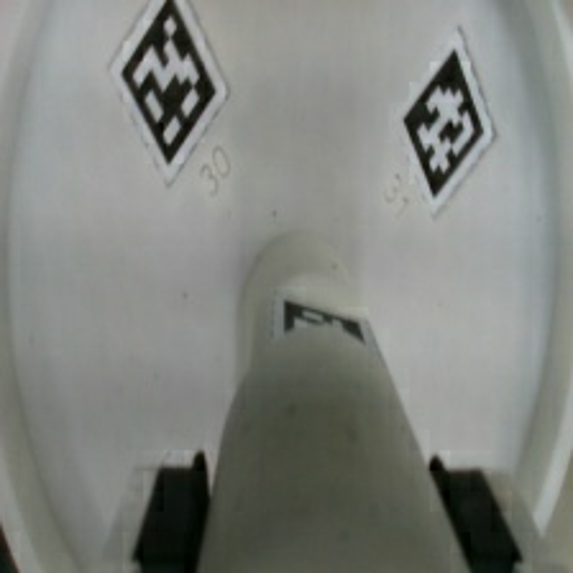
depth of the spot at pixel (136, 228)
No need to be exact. 13 centimetres
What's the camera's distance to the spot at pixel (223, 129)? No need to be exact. 12 centimetres
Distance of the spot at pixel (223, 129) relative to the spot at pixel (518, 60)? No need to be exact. 9 centimetres
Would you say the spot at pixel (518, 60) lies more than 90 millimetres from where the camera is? yes
